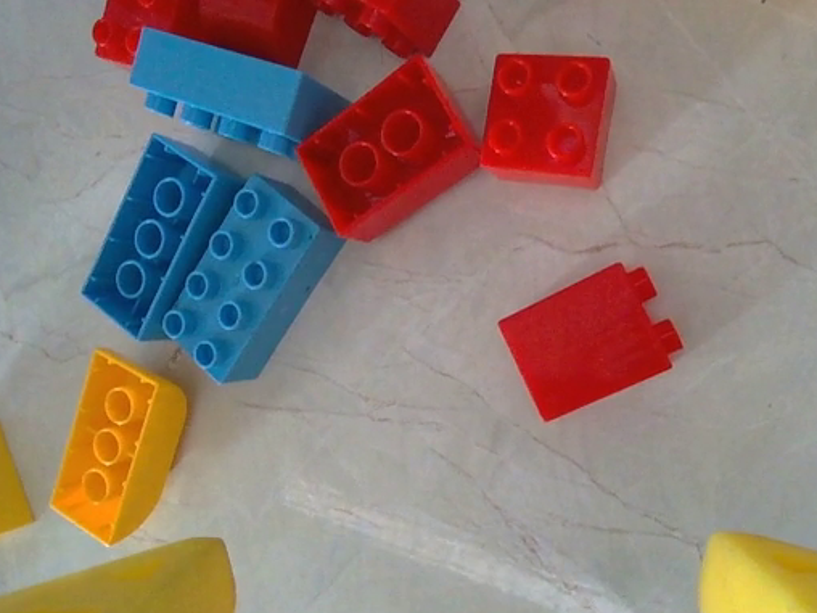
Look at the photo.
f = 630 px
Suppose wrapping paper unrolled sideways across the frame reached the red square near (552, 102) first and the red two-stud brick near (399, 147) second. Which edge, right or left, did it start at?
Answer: Right.
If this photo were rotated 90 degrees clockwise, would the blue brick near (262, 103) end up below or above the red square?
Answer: Above.
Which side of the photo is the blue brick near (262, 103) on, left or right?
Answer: Left.
